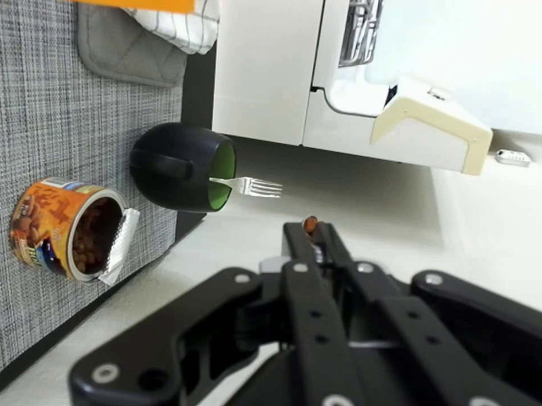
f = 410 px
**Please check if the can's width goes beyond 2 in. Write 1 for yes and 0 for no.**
1

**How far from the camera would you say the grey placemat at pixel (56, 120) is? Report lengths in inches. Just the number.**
14.5

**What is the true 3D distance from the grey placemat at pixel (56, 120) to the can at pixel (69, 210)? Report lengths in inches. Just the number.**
3.6

